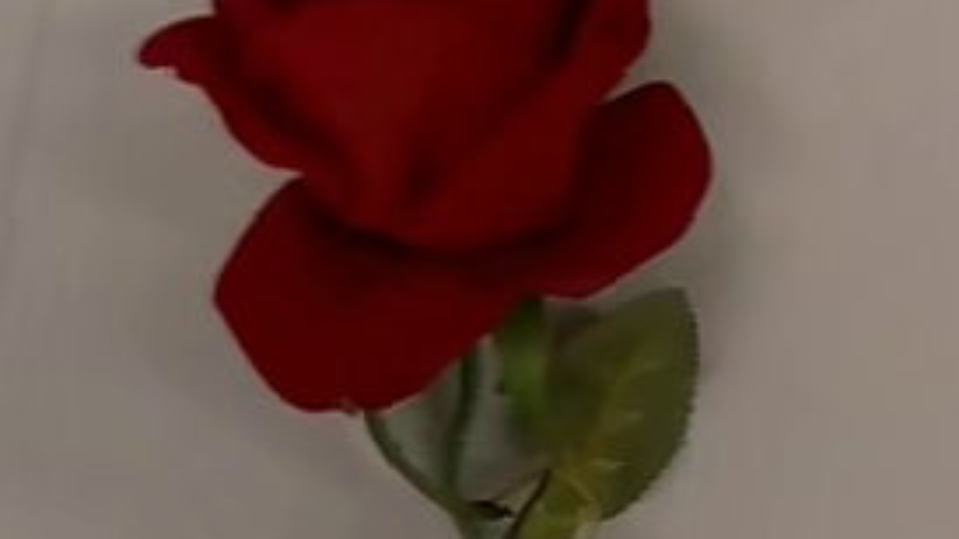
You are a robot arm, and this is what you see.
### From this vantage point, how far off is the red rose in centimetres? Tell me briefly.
Around 21.0 centimeters.

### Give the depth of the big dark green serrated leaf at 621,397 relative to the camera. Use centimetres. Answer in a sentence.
It's roughly 27.4 centimeters from the lens.

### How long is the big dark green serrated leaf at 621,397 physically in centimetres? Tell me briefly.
close to 4.1 centimeters

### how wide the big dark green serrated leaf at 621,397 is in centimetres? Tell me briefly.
Close to 2.8 centimeters.

